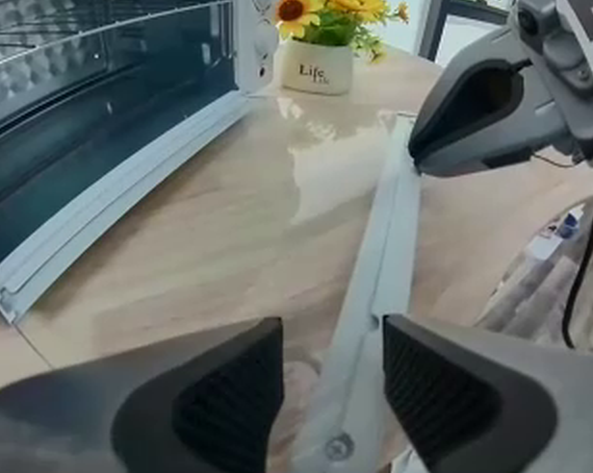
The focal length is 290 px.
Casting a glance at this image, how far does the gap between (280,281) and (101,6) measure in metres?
0.451

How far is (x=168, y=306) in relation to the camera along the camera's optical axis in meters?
0.187

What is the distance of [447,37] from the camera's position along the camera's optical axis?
3.969 ft

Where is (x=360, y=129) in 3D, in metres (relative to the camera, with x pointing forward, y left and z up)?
(0.349, -0.083, 0.136)

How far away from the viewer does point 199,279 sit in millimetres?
202

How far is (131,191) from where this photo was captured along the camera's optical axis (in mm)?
222

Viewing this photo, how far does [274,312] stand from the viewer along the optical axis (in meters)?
0.190

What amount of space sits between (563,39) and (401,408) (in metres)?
0.193

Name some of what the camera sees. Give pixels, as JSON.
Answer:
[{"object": "wire rack", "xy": [49, 37]}]

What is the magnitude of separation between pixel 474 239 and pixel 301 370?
0.592 feet

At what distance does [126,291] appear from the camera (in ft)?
0.626

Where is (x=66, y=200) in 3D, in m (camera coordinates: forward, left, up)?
(0.201, 0.184, 0.020)

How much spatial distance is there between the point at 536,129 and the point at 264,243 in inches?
7.72

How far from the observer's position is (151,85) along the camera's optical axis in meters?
0.355

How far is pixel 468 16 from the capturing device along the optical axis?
111.8cm

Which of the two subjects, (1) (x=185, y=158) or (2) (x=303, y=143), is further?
(2) (x=303, y=143)

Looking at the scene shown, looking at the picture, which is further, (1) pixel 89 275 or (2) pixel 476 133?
(1) pixel 89 275

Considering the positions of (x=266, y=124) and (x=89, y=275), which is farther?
(x=266, y=124)
